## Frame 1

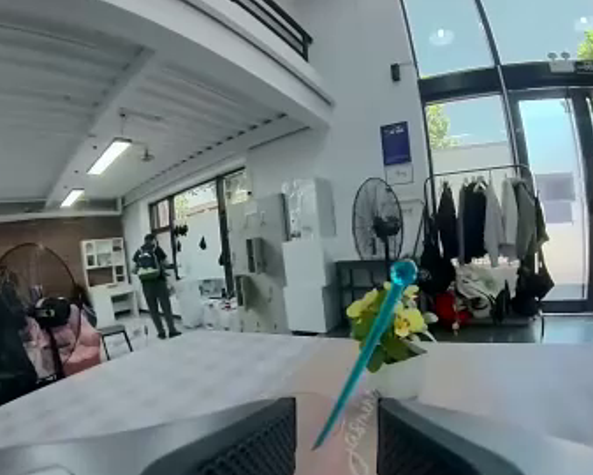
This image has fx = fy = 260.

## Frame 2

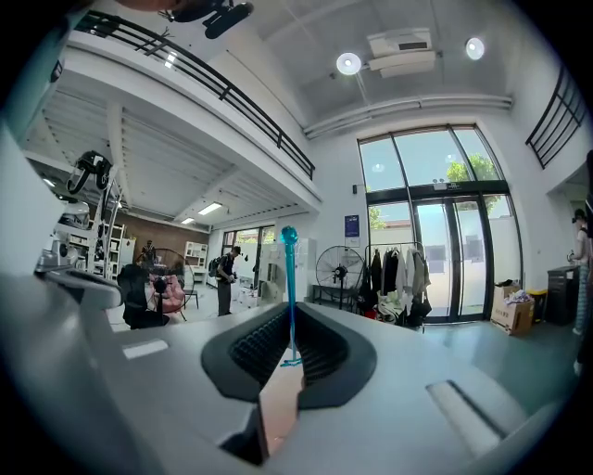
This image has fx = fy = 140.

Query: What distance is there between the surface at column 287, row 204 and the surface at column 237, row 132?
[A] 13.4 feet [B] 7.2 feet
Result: [B]
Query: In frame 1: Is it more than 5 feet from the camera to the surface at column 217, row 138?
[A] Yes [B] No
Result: [A]
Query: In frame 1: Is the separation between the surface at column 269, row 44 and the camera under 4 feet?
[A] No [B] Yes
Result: [A]
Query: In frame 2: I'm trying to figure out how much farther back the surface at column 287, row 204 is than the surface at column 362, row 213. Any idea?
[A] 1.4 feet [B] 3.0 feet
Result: [B]
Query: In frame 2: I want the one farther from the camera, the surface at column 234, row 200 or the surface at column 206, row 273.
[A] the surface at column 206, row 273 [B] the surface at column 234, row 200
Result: [A]
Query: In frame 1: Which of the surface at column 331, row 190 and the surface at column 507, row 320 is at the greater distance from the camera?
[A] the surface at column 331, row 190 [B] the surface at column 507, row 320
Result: [A]
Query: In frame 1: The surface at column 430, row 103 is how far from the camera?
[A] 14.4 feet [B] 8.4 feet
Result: [B]
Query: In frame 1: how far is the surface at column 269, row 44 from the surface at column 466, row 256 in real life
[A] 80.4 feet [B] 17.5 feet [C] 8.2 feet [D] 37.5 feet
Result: [C]
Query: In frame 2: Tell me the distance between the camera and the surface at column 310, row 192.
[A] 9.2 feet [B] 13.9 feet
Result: [A]
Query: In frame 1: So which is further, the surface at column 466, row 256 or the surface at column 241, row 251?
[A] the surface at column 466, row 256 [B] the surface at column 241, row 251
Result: [B]
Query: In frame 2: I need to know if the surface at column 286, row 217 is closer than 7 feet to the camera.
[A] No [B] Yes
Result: [A]
